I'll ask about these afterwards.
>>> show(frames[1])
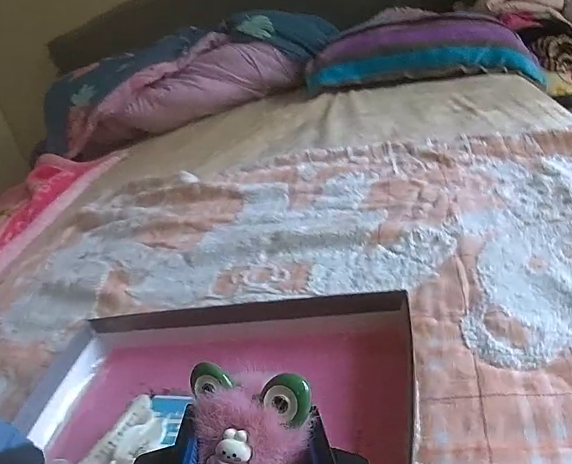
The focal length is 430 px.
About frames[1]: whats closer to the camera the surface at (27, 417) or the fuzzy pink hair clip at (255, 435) The fuzzy pink hair clip at (255, 435)
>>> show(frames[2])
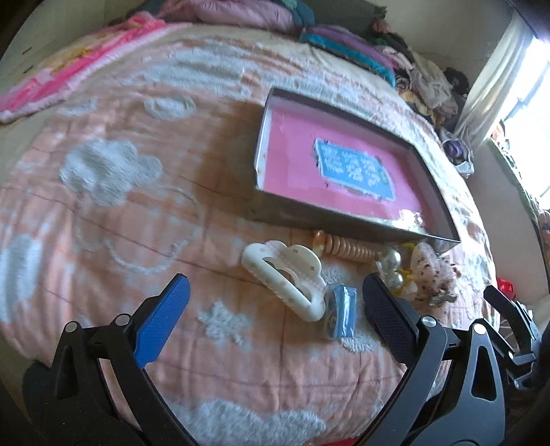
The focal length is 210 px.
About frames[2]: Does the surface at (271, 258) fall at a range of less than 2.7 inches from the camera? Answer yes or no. No
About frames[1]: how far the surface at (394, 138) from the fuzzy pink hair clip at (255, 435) 25.8 inches
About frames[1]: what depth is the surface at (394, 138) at 27.1 inches
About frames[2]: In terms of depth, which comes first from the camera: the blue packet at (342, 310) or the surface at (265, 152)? The blue packet at (342, 310)
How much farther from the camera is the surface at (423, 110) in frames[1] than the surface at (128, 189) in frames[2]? 25.2 inches
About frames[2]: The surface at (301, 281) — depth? 5.9 inches
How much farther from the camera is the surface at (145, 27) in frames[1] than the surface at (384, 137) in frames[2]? 62.7 inches
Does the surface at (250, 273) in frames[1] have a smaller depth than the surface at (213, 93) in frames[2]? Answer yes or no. No
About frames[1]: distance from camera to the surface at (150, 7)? 74.8 inches
